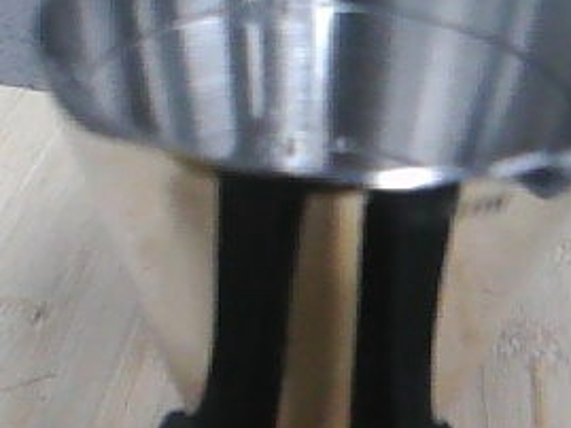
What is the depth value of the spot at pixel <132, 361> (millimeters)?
I'd say 236 mm.
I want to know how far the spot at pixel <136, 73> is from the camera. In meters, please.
0.096 m, roughly.
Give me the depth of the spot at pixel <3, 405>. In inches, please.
Estimated at 8.7 in.
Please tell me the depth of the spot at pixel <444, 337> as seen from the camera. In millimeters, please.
77 mm or so.
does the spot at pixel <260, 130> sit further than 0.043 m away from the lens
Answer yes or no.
yes
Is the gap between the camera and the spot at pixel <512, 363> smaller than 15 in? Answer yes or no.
yes
